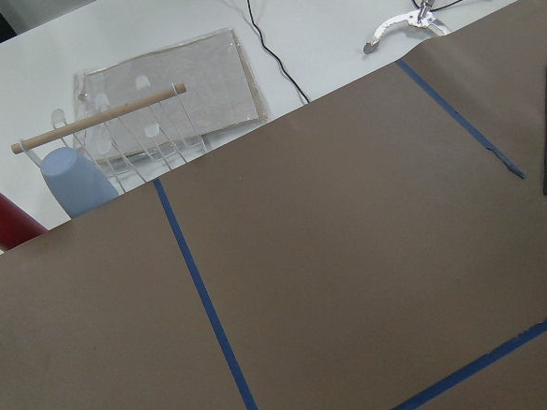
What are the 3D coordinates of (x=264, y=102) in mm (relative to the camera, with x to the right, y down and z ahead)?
(-16, -188, 795)

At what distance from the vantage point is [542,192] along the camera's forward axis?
516mm

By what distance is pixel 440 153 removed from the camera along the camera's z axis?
56.5 centimetres

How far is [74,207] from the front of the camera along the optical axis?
59.5cm

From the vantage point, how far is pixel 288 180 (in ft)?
1.90

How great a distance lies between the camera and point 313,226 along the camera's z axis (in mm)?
539

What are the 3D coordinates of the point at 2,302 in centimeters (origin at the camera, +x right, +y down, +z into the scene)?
(-34.5, 12.5, 54.7)

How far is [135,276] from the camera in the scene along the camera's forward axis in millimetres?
539

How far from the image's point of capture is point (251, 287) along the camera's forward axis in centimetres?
50.9

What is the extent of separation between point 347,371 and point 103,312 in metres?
0.29

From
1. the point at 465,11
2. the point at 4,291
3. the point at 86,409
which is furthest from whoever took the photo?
the point at 465,11

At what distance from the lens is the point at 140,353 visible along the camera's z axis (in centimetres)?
48.9

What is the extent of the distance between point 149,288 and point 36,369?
0.506 feet

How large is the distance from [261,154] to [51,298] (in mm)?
329

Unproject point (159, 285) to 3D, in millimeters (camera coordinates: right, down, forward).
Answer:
(-139, 99, 528)

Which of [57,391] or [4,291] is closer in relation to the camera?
[57,391]

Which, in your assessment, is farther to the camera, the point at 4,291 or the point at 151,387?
the point at 4,291

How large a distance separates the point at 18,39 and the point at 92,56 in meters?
0.23

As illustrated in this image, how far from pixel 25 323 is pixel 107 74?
1.822 ft

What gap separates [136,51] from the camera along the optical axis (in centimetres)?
92.2

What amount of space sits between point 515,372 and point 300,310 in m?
0.22

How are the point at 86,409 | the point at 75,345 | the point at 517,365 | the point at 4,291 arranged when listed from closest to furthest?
the point at 517,365, the point at 86,409, the point at 75,345, the point at 4,291

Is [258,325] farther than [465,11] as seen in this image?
No
